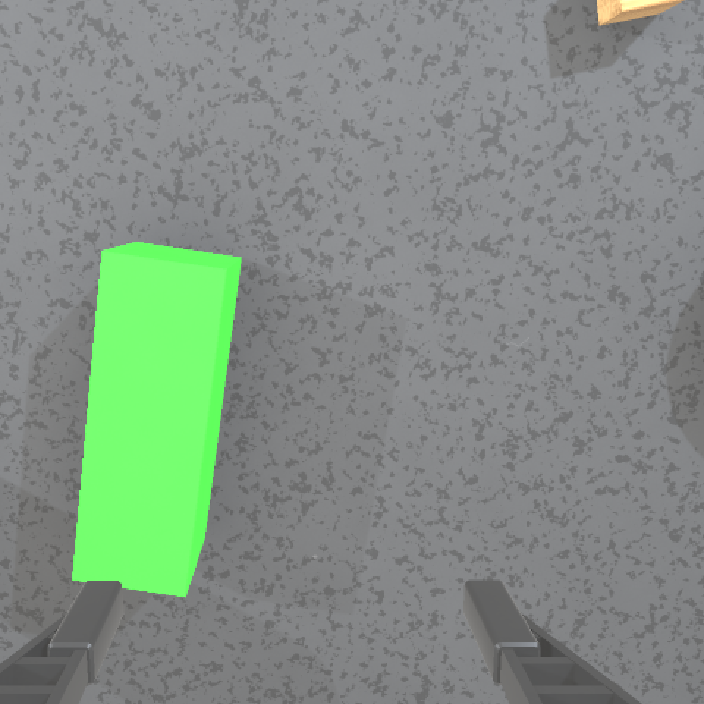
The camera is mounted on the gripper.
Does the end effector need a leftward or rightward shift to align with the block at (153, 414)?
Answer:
left
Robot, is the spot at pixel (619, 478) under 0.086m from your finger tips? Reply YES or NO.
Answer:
NO
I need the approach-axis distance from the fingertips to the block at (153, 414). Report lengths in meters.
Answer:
0.113
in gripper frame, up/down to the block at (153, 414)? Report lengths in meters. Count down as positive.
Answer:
-0.005
